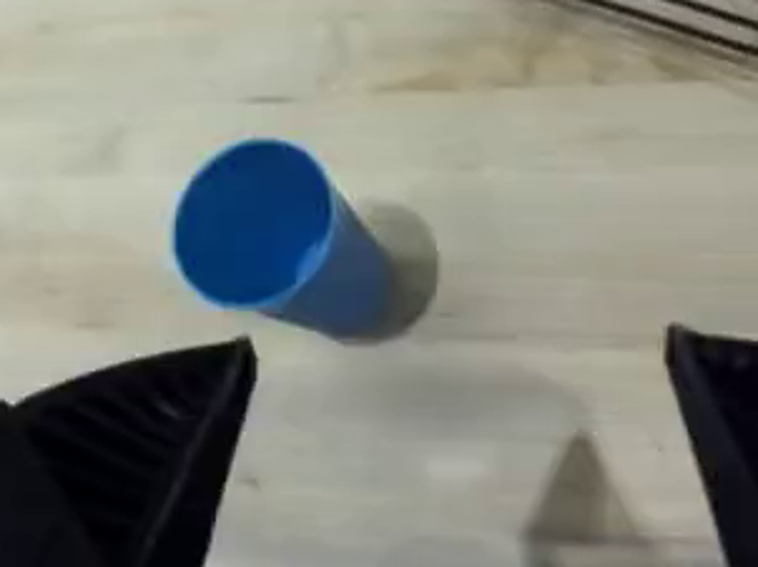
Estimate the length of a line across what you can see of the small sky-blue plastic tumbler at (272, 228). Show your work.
Actual span ≈ 9.8 cm
Edges: (179, 205), (384, 257)
Span in the image = sqrt((384 - 179)^2 + (257 - 205)^2) = 211 px
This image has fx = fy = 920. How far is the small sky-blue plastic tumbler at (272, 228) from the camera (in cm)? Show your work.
Distance = focal length * actual span / span in the image = 920 * 9.8 / 211 = 42.7 cm
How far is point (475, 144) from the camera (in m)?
0.484
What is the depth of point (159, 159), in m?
0.537
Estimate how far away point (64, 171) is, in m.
0.553
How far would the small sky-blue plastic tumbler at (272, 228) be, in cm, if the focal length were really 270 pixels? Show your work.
Distance = focal length * actual span / span in the image = 270 * 9.8 / 211 = 12.5 cm
